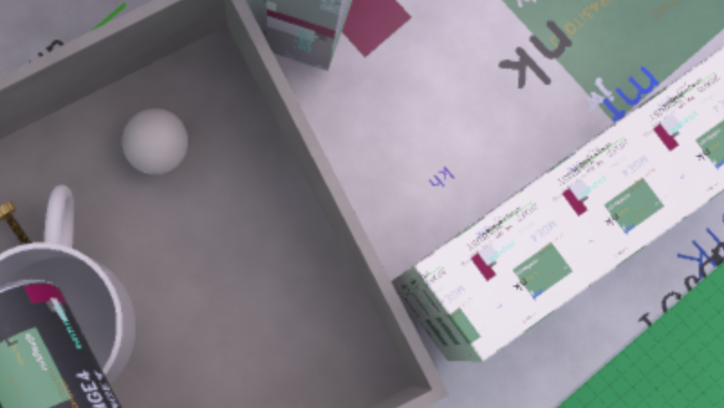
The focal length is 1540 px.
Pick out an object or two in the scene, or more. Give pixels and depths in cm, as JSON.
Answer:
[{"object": "can", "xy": [38, 401], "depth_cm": 76.1}]

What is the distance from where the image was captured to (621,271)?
3.121 feet

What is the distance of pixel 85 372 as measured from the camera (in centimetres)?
78.2

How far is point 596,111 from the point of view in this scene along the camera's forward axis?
0.96m

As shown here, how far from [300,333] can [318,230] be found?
2.49 inches

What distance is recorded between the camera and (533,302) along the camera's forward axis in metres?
0.79

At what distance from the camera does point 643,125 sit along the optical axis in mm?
797

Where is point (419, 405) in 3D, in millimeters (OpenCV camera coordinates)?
(30, 105, 817)

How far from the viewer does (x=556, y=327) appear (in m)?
0.95

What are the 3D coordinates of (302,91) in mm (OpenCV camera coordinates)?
(-36, -69, 951)

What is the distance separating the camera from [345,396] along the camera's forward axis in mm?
931

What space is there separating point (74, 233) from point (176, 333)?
87 mm

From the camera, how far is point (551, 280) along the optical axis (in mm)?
786
